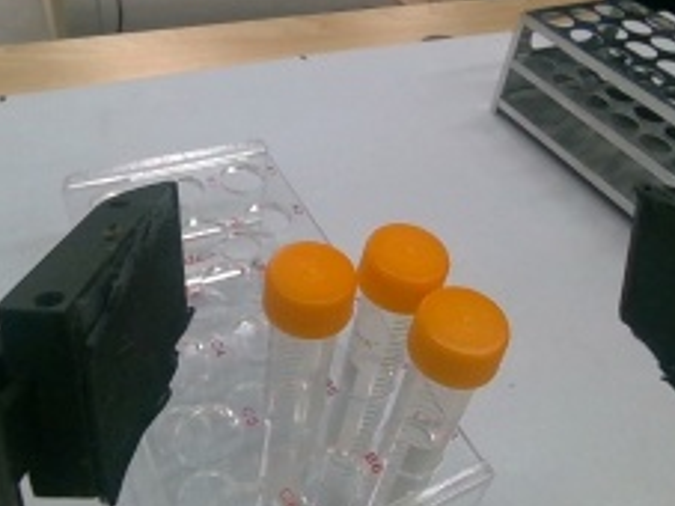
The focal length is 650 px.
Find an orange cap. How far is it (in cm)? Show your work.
Position in the image: (459, 331)
Edges: (415, 316), (500, 358)
Apparent span = sqrt((500 - 415)^2 + (358 - 316)^2) = 95 px
Real span: about 2.0 cm
Depth = focal length * real span / apparent span = 650 * 2.0 / 95 = 13.7 cm
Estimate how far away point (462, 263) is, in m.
0.329
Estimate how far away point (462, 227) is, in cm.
35.0
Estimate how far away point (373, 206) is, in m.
0.352
